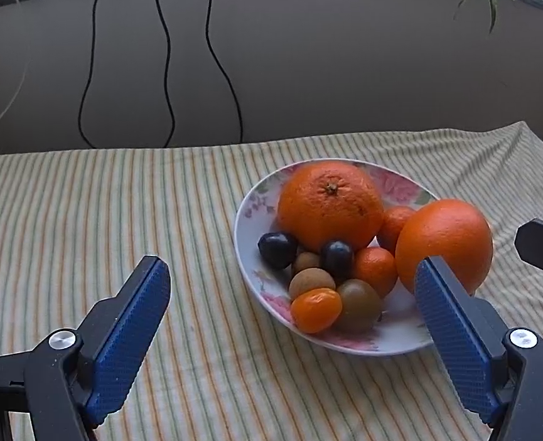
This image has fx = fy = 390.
**In this image, is the surface at (140, 388) over 16 cm away from the camera? Write 1 for yes and 0 for no.**
1

**How much farther off is the surface at (85, 174) than the surface at (63, 355)? Report lengths in centimeters. Just the number.**
24.9

**How much greater is the camera distance to the surface at (412, 3) than to the surface at (159, 438)? Report lengths in centimeters. Just the number.**
27.8

